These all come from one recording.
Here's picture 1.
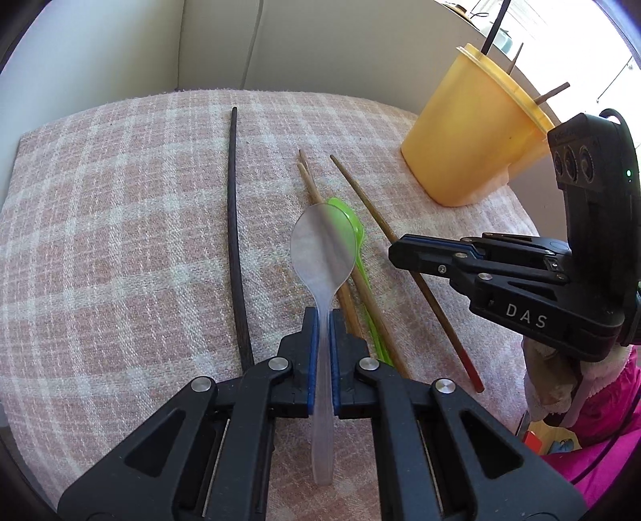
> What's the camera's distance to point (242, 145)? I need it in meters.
Maybe 0.157 meters.
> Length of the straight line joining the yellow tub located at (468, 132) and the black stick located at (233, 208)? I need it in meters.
They're about 0.178 meters apart.
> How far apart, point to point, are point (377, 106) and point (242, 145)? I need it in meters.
Just about 0.194 meters.
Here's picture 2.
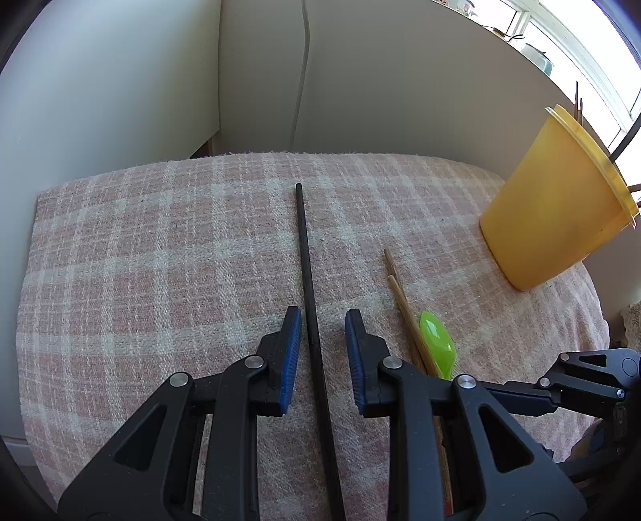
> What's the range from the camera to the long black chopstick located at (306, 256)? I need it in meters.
0.130 meters.
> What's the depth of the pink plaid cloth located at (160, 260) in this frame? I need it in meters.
I'd say 0.112 meters.
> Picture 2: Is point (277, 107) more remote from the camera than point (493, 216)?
Yes
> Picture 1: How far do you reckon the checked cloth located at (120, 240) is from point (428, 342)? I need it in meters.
My estimate is 0.195 meters.
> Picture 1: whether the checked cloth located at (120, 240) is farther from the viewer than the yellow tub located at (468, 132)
No
